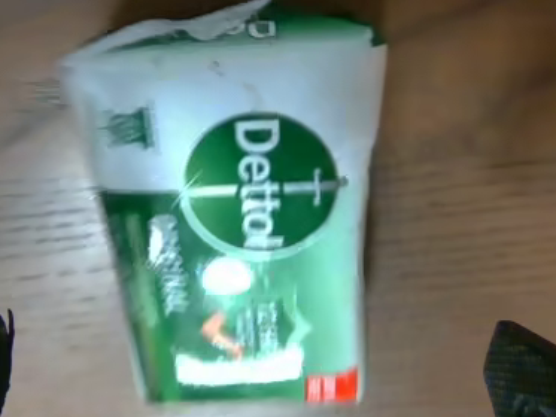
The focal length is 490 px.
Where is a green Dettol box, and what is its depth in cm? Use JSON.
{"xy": [225, 99], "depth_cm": 7.9}
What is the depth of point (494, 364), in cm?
9.3
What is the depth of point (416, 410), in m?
0.148
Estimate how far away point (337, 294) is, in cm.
9.6
